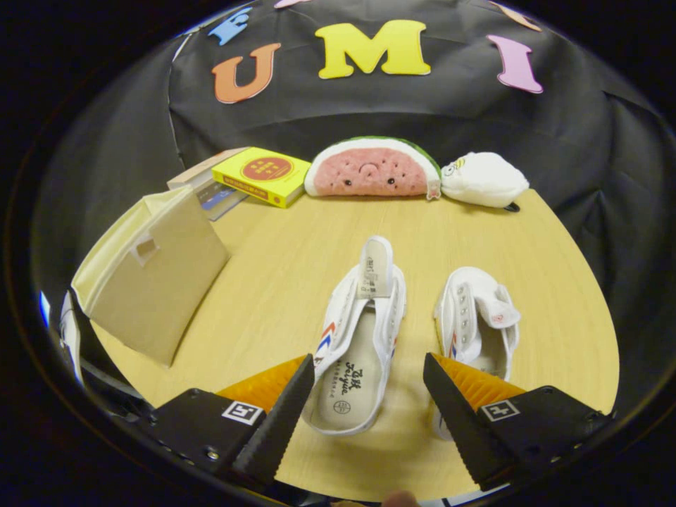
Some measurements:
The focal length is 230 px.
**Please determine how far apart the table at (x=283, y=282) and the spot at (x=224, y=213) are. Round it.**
35 cm

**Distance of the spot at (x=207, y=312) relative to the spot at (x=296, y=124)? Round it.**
71 cm

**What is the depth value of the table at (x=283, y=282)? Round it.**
34 cm

